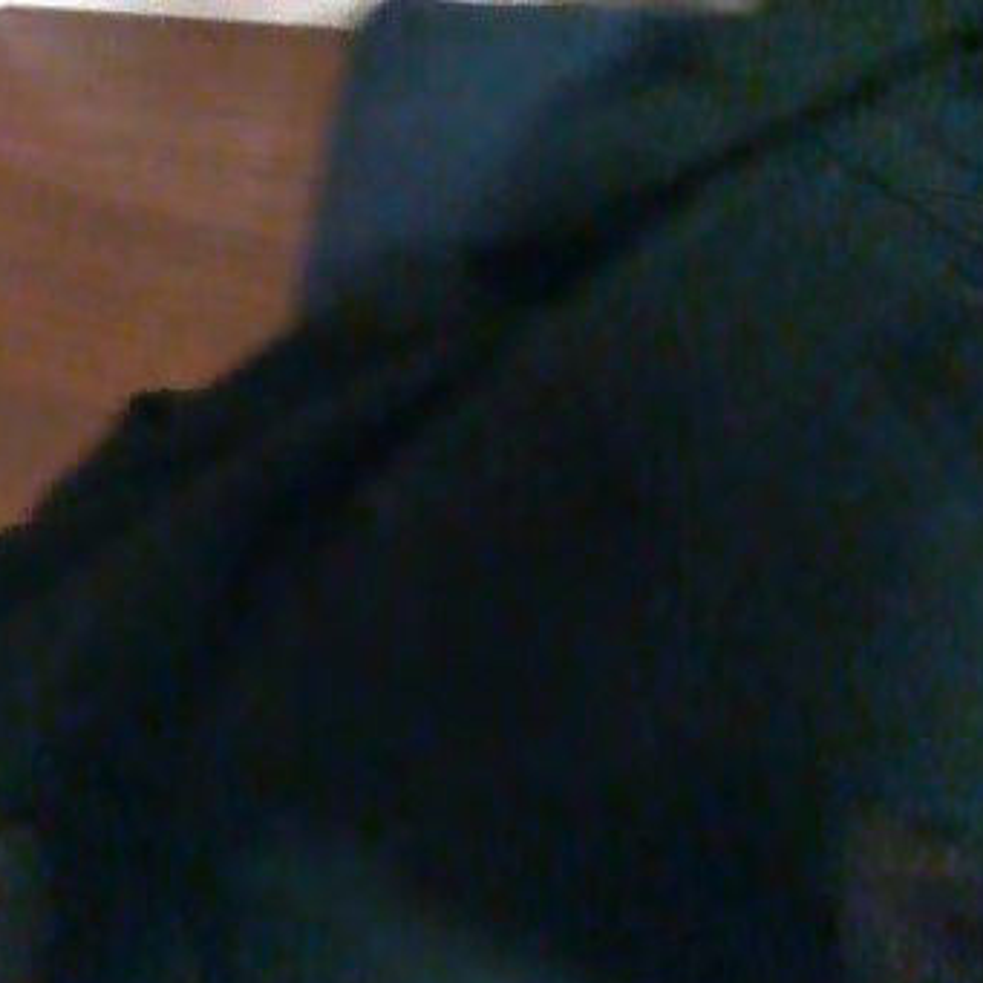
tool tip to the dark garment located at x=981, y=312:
15 cm
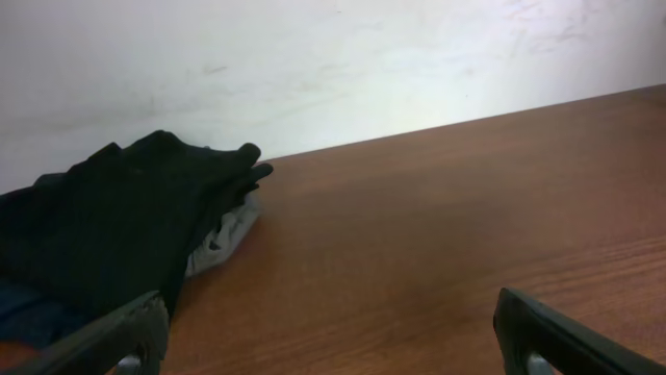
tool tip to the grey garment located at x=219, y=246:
30 cm
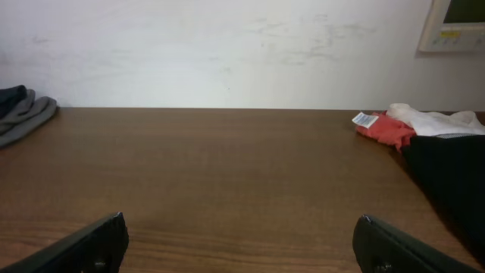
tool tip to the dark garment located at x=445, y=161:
41 cm
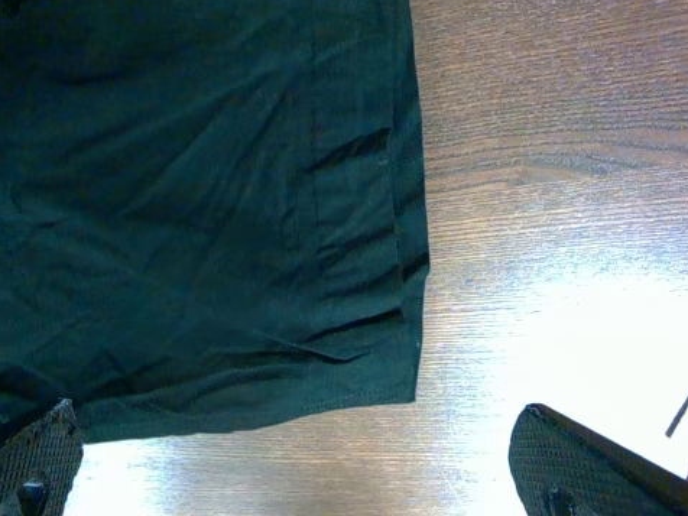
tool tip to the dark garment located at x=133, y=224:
25 cm
